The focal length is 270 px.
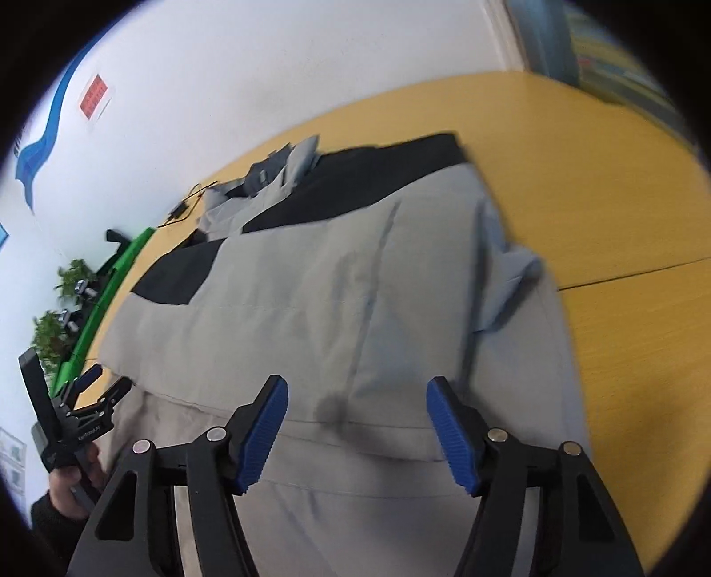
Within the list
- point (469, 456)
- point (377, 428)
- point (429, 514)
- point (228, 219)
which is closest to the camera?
point (469, 456)

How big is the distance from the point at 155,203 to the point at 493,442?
1531mm

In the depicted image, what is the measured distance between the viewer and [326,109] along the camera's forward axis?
732mm

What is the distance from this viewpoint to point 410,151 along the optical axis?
27.6 centimetres

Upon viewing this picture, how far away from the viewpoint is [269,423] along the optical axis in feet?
0.28

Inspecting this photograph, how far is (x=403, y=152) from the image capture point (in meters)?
0.28

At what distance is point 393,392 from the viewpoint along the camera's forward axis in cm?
13.4

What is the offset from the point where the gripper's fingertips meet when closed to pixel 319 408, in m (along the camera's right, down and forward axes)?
(-0.021, 0.022, 0.016)

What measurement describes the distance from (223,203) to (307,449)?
0.42m

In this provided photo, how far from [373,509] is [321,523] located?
0.103 feet

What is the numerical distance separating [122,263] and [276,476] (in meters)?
1.41

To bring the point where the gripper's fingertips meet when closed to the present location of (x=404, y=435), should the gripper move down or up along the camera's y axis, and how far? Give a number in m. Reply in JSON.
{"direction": "down", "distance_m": 0.028}

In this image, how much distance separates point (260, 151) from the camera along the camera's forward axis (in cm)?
75.6

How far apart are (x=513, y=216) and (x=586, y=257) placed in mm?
66

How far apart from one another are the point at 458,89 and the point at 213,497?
2.441ft

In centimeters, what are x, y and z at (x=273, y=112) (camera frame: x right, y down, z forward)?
(-27.8, -65.7, 73.8)

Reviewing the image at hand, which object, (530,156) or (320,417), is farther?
(530,156)

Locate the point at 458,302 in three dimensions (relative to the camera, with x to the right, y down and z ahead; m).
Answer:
(0.055, -0.001, 0.139)

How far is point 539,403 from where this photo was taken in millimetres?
103

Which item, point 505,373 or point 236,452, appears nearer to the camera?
point 236,452

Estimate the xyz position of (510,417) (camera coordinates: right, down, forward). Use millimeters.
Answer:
(74, 54, 107)

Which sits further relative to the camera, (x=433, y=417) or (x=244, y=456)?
(x=433, y=417)

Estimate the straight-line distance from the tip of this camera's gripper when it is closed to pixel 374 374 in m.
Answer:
0.01

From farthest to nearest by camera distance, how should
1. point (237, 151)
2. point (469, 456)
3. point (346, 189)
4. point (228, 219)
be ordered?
point (237, 151) → point (228, 219) → point (346, 189) → point (469, 456)

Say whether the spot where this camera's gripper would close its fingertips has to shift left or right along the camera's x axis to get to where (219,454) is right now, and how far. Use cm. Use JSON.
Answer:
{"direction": "left", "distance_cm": 3.9}

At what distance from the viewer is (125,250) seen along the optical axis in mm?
1163

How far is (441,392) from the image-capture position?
0.09m
